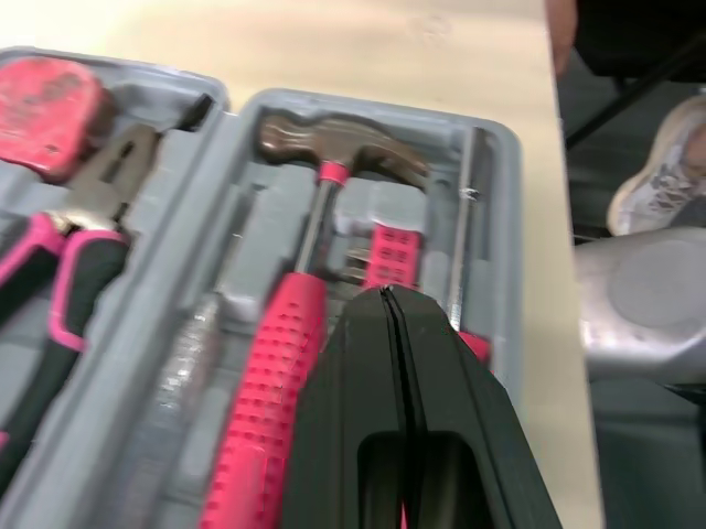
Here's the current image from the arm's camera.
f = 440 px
1. Can you tell if the surface at x=201, y=384 is more than 7 cm away from the camera? (Y/N)
Y
2. How far into the scene is the surface at x=468, y=185, counting from the camera (cm)? Reply in plain English.
From the look of it, the surface at x=468, y=185 is 17.3 cm from the camera.
3. Can you see whether the surface at x=317, y=325 or the surface at x=47, y=99 is farther from the camera? Reply in plain English.
Of the surface at x=317, y=325 and the surface at x=47, y=99, the more distant from the viewpoint is the surface at x=47, y=99.
4. The surface at x=239, y=470 is how far from the camera (cm)? Reply in plain English.
From where the picture was taken, the surface at x=239, y=470 is about 11.7 cm away.
